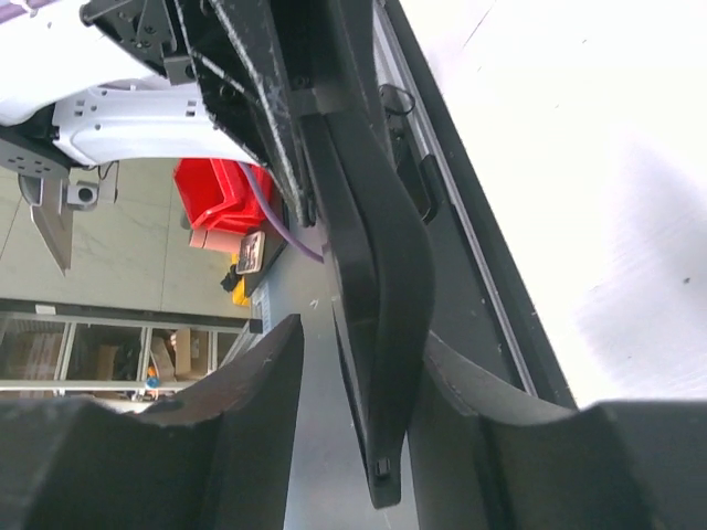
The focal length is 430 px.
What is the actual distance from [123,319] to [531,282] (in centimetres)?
265.9

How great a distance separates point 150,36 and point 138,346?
2.620 metres

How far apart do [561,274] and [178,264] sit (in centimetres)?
280.1

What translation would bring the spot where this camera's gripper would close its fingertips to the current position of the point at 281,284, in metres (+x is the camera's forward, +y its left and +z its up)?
(0.600, 0.126, -0.006)

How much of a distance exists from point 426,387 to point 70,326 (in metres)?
2.810

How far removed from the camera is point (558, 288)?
276mm

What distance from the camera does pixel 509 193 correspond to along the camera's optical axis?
324mm

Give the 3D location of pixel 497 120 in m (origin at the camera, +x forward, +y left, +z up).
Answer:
(0.345, -0.115, 0.121)

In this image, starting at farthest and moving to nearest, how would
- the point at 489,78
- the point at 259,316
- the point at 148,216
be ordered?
the point at 148,216 → the point at 259,316 → the point at 489,78

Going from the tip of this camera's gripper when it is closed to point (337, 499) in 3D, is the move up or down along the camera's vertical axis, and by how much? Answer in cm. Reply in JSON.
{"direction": "down", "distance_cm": 23.8}

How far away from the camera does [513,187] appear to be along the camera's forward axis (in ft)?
1.055

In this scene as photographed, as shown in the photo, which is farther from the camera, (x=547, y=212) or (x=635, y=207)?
(x=547, y=212)

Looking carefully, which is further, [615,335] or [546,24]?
[546,24]

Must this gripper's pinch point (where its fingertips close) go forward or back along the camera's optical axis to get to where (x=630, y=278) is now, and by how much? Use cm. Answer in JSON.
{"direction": "forward", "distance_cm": 8.8}

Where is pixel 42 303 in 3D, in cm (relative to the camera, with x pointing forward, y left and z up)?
(230.9, 169.0, -17.5)

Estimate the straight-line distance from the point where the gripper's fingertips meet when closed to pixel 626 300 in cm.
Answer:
17.7

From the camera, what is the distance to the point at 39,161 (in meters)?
0.380

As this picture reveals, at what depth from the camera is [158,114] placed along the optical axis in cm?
37.4

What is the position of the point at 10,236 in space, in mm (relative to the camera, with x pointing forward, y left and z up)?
(2351, 1898, 187)

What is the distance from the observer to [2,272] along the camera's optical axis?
7.423 feet

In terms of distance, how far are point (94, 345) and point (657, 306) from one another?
2.771 meters

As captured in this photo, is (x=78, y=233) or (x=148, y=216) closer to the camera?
(x=78, y=233)

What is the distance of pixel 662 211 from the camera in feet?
0.746

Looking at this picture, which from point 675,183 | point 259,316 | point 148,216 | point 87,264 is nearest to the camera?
point 675,183

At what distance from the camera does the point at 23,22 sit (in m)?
0.273

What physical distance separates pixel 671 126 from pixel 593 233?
0.222 ft

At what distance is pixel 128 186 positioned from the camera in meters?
2.824
